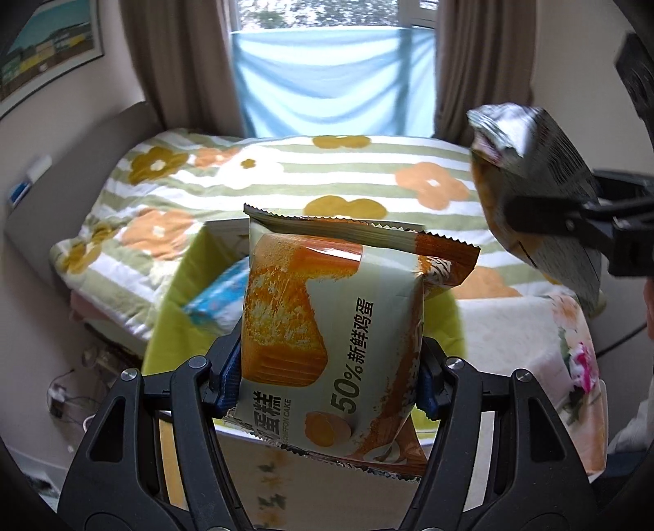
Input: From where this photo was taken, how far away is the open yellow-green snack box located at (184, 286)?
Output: 27.5 cm.
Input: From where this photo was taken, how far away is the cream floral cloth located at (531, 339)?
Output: 29.4 cm.
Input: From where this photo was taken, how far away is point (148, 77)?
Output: 82.9 cm.
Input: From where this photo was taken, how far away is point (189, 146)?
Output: 106.5 cm.
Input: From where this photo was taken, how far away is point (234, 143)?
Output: 114.8 cm.
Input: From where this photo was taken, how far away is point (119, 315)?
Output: 51.7 cm.
